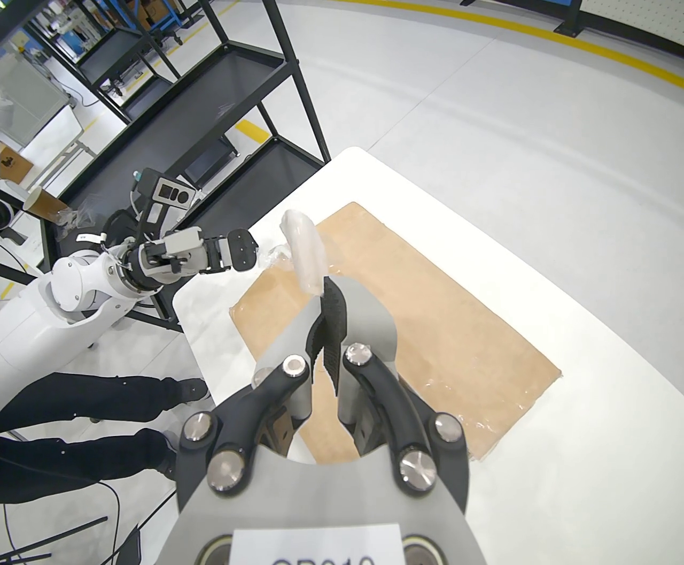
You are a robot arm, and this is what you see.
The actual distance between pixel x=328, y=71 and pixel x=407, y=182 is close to 177.7 centimetres.
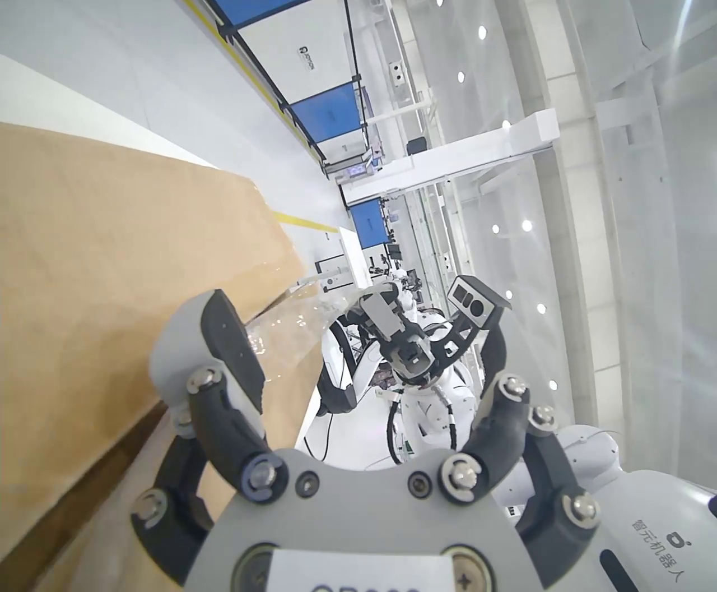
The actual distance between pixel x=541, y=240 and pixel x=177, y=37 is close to 590.6 centimetres.
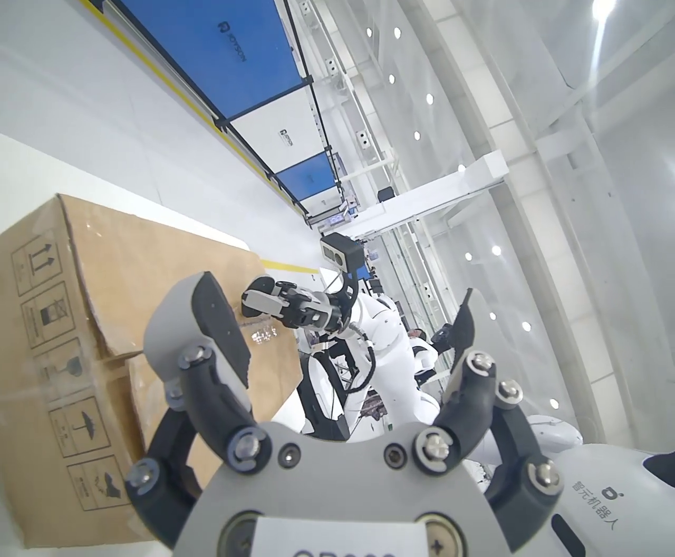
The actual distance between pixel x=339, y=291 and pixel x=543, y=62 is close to 567.7 centimetres.
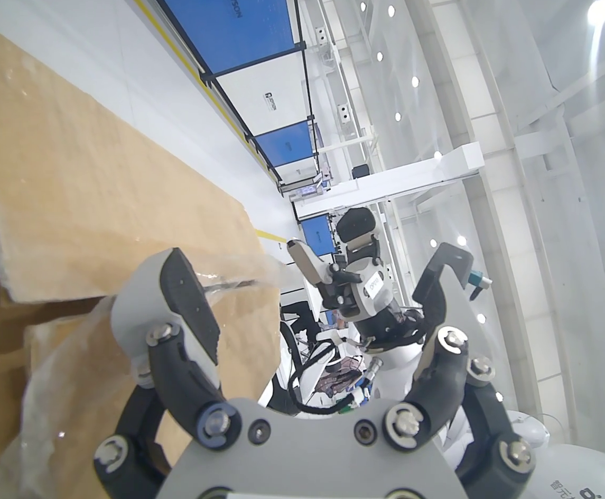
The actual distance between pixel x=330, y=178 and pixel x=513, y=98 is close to 384.2 centimetres.
